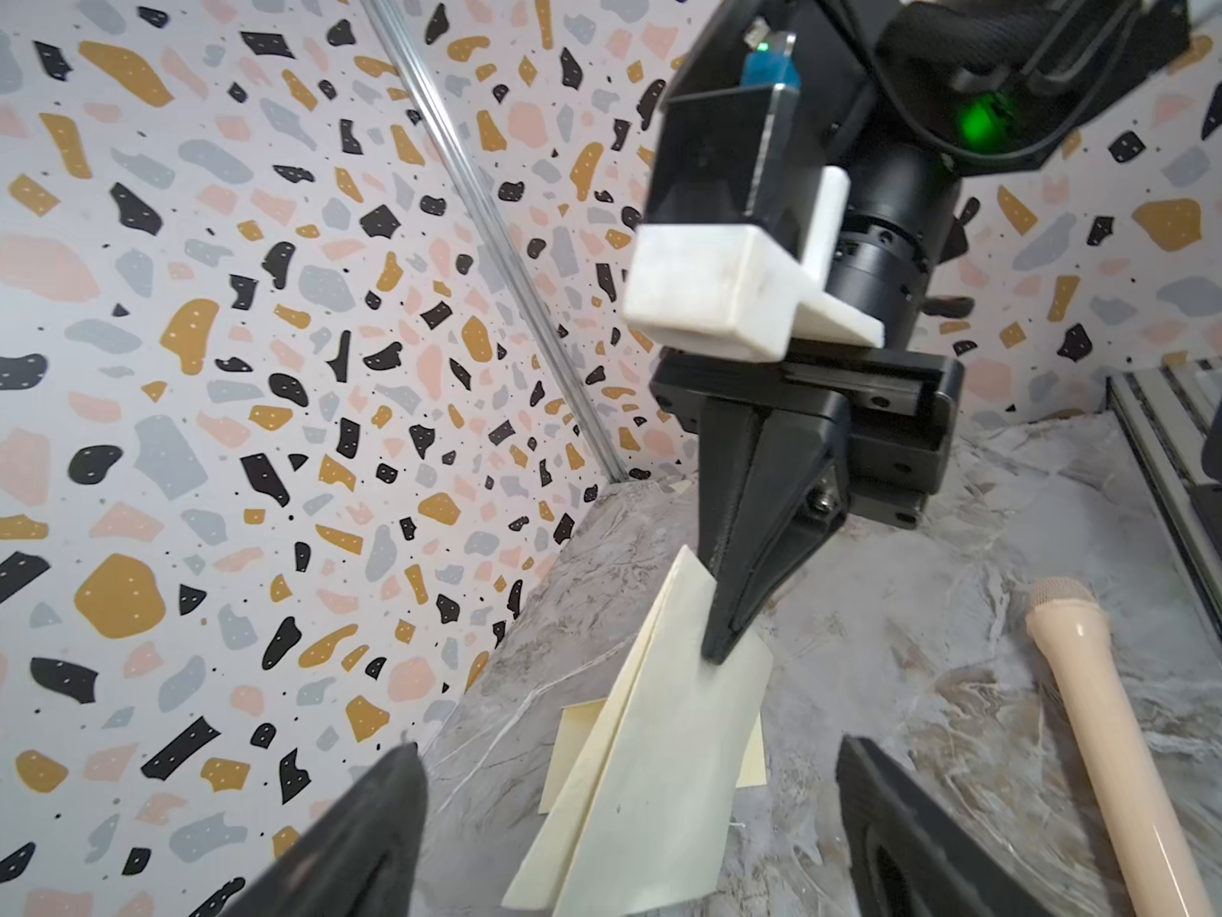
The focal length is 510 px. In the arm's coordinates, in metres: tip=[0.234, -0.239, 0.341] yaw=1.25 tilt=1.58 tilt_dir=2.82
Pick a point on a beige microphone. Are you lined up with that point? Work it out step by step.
Beige microphone: at (1067, 619)
Where the gripper would land, going straight down: below the image
Error right in the image ≈ 0.221 m
Error up in the image ≈ 0.226 m
Image right, in the arm's axes = (cos(yaw), sin(yaw)) = (cos(1.25), sin(1.25)) = (0.315, 0.949)
Image up, in the arm's axes = (-sin(yaw), cos(yaw)) = (-0.949, 0.315)
Move = error right × image right + error up × image up = 0.221 × (0.315, 0.949) + 0.226 × (-0.949, 0.315) = (-0.145, 0.281) m
Target = tip + move = (0.234, -0.239) + (-0.145, 0.281) = (0.089, 0.042) m
Distance to move = √((-0.145)² + 0.281²) = 0.316 m
Lined up (within 0.02 m)? 0.316 ≥ 0.02, so no
